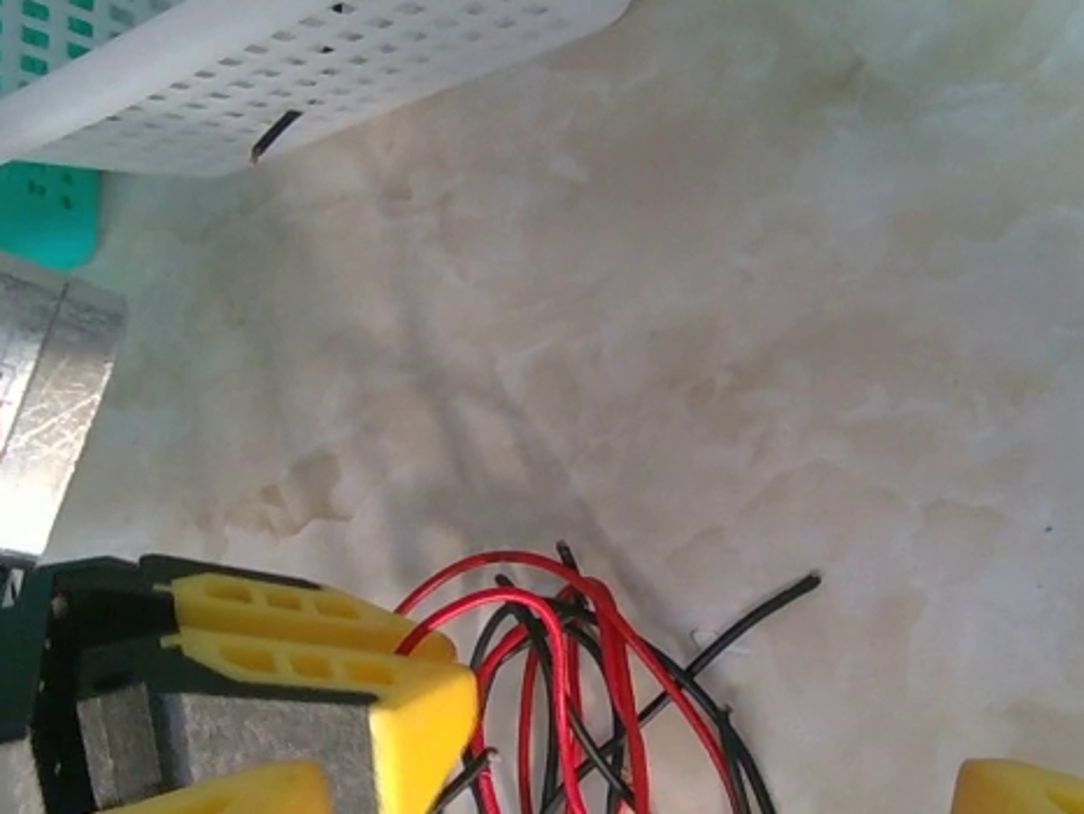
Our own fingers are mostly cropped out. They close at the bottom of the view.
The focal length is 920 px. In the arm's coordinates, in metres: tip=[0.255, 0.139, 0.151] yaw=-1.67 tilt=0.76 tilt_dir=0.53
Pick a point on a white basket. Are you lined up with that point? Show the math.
White basket: pixel (147, 45)
Going straight down, the gripper lands at: (930, 682)
Error right in the image ≈ -0.145 m
Error up in the image ≈ 0.147 m
Image right, in the arm's axes = (cos(yaw), sin(yaw)) = (cos(-1.67), sin(-1.67)) = (-0.099, -0.995)
Image up, in the arm's axes = (-sin(yaw), cos(yaw)) = (0.995, -0.099)
Move = error right · image right + error up · image up = -0.145 · (-0.099, -0.995) + 0.147 · (0.995, -0.099) = (0.161, 0.130) m
Goal = tip + move = (0.255, 0.139) + (0.161, 0.130) = (0.416, 0.269) m
Length of the move = √(0.161² + 0.130²) = 0.207 m
Lined up (within 0.02 m)? 0.207 ≥ 0.02, so no
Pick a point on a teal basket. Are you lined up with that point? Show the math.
Teal basket: pixel (33, 212)
Going straight down, the gripper lands at: (930, 682)
Error right in the image ≈ -0.324 m
Error up in the image ≈ 0.171 m
Image right, in the arm's axes = (cos(yaw), sin(yaw)) = (cos(-1.67), sin(-1.67)) = (-0.099, -0.995)
Image up, in the arm's axes = (-sin(yaw), cos(yaw)) = (0.995, -0.099)
Move = error right · image right + error up · image up = -0.324 · (-0.099, -0.995) + 0.171 · (0.995, -0.099) = (0.202, 0.305) m
Goal = tip + move = (0.255, 0.139) + (0.202, 0.305) = (0.457, 0.444) m
Length of the move = √(0.202² + 0.305²) = 0.366 m
Lined up (within 0.02 m)? 0.366 ≥ 0.02, so no
